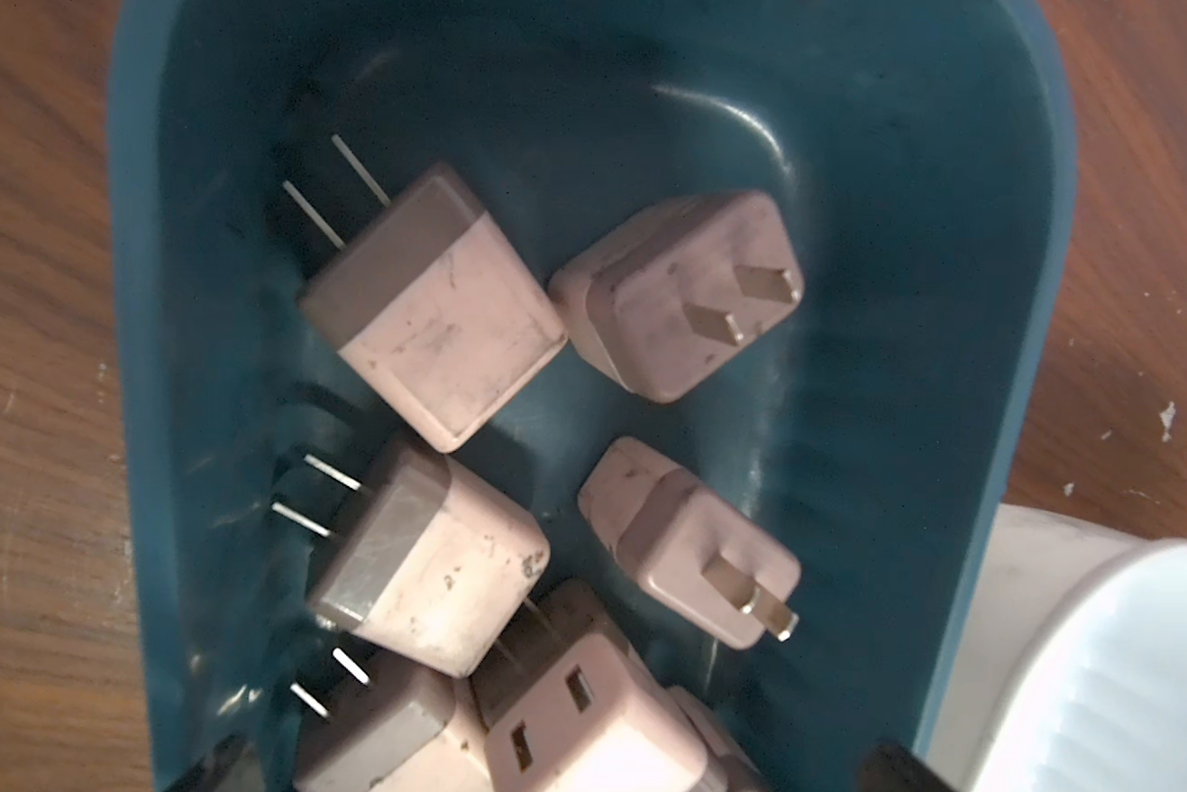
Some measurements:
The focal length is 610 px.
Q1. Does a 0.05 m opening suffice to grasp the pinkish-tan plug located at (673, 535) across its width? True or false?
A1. True

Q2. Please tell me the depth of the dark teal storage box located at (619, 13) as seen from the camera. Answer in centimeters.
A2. Approx. 12.7 cm

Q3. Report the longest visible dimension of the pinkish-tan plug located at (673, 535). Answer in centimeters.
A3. Approx. 5.9 cm

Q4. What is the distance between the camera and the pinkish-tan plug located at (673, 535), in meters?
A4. Approx. 0.133 m

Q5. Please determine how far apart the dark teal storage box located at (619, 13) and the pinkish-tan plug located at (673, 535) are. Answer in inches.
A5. Approx. 4.1 in

